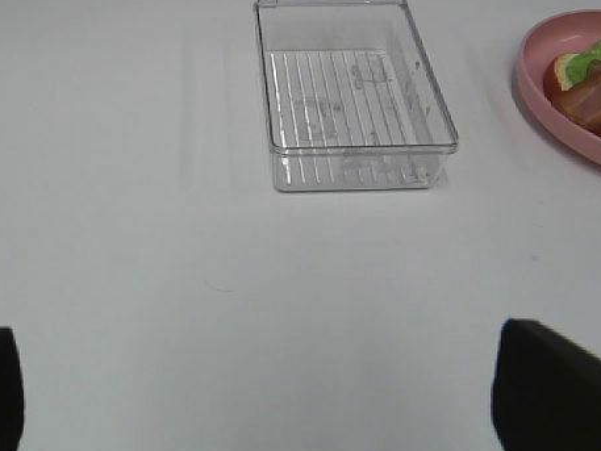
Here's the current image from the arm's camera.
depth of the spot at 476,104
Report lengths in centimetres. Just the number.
56.5
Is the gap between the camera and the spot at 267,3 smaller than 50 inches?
Yes.
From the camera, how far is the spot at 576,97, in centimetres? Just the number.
53.3
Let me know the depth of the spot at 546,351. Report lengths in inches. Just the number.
4.2
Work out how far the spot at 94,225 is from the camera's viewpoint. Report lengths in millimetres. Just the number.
446
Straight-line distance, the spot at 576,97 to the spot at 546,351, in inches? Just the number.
18.8
